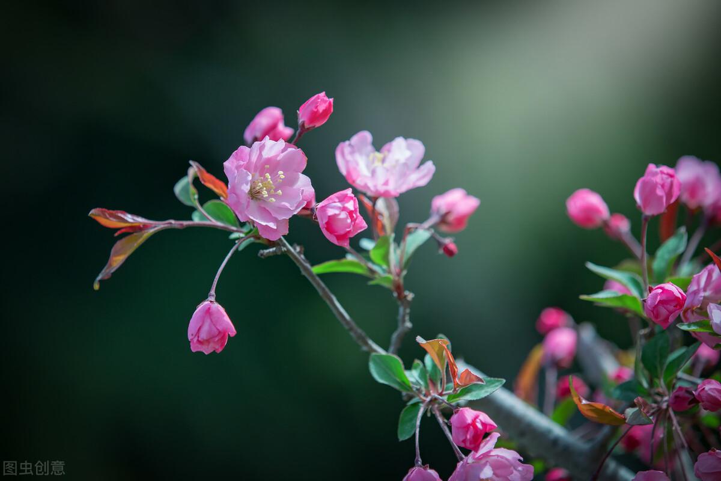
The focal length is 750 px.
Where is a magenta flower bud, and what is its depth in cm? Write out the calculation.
Location: (340, 217)
Opposite edges: (338, 192), (343, 246)
Apparent size = sqrt((343 - 338)**2 + (246 - 192)**2) = 54 px
Actual size ~ 2.0 cm
Distance from the camera = focal length * actual size / apparent size = 750 * 2.0 / 54 = 27.8 cm
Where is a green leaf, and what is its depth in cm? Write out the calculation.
Location: (616, 300)
Opposite edges: (580, 296), (642, 308)
Apparent size = sqrt((642 - 580)**2 + (308 - 296)**2) = 63 px
Actual size ~ 2.8 cm
Distance from the camera = focal length * actual size / apparent size = 750 * 2.8 / 63 = 33.3 cm
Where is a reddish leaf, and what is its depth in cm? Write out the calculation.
Location: (123, 252)
Opposite edges: (93, 283), (163, 226)
Apparent size = sqrt((163 - 93)**2 + (283 - 226)**2) = 90 px
Actual size ~ 3.4 cm
Distance from the camera = focal length * actual size / apparent size = 750 * 3.4 / 90 = 28.3 cm
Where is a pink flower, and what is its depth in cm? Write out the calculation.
Location: (267, 185)
Opposite edges: (263, 139), (273, 239)
Apparent size = sqrt((273 - 263)**2 + (239 - 139)**2) = 100 px
Actual size ~ 3.8 cm
Distance from the camera = focal length * actual size / apparent size = 750 * 3.8 / 100 = 28.5 cm
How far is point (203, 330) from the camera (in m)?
0.27
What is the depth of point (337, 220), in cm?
27.3
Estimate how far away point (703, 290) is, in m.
0.30
